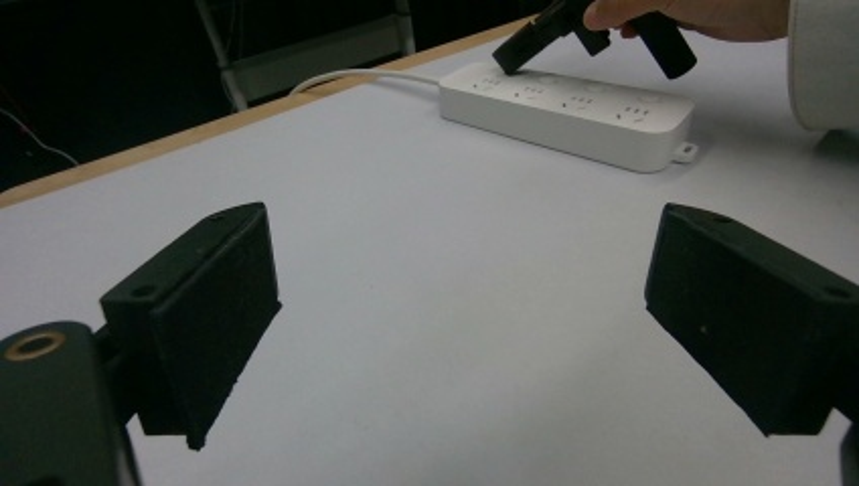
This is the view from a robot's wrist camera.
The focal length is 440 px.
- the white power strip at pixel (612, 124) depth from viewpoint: 30.3cm
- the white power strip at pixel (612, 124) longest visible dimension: 19.9cm
